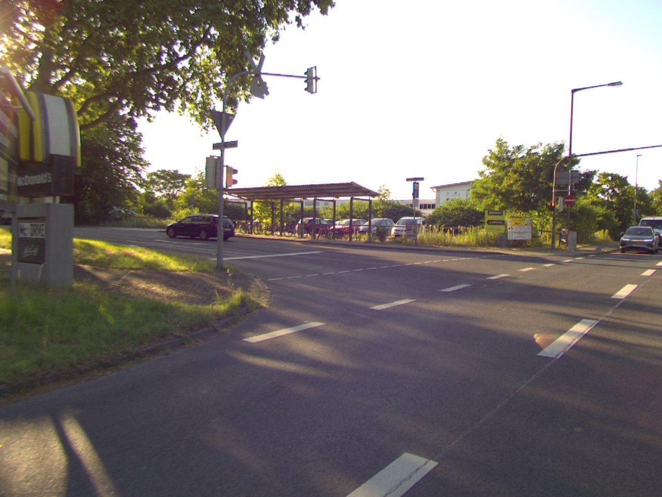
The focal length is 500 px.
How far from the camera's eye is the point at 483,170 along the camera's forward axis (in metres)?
34.9

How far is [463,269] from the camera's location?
1576cm

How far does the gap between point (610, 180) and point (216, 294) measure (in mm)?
65771

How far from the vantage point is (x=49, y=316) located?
6.01m

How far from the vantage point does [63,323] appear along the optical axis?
6260 millimetres

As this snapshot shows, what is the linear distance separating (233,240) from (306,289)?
17.5m

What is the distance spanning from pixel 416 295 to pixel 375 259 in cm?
832

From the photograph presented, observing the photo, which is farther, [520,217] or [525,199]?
[525,199]

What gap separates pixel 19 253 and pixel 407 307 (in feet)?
23.9

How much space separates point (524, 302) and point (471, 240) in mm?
19690

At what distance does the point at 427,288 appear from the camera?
1148 centimetres

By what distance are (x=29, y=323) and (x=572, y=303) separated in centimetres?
882

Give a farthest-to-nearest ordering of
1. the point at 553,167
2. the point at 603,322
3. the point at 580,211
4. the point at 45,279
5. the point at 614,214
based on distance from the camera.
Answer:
the point at 614,214 → the point at 580,211 → the point at 553,167 → the point at 45,279 → the point at 603,322

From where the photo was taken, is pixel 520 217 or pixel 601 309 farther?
pixel 520 217

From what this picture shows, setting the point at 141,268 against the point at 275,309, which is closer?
the point at 275,309

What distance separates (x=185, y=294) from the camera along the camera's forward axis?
31.4 ft

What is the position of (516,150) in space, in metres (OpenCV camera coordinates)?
(13.23, -6.73, 35.10)

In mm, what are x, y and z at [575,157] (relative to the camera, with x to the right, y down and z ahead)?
(16058, -5739, 32199)

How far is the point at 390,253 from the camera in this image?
2188cm

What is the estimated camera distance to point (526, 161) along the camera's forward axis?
3307cm

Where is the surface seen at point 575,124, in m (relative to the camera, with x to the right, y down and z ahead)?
(15.70, -7.61, 31.34)

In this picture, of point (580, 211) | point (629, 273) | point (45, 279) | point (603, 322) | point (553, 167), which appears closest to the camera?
point (603, 322)

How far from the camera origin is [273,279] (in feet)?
41.9
